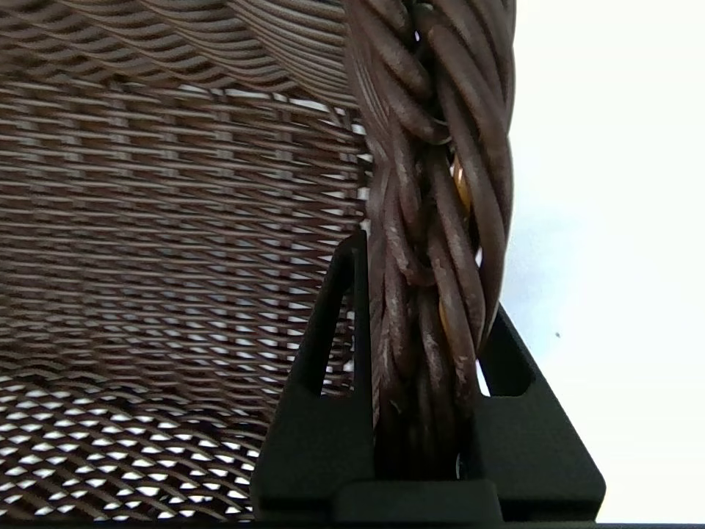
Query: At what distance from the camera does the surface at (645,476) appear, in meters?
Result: Approximately 0.249 m
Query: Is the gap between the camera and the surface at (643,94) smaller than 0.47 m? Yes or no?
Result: Yes
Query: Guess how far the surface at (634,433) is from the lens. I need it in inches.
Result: Approximately 9.5 in
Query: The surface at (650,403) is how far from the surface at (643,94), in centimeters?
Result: Approximately 14.8 cm
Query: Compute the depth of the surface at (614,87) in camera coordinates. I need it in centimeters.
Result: Approximately 19.5 cm
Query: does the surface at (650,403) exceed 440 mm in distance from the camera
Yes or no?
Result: No
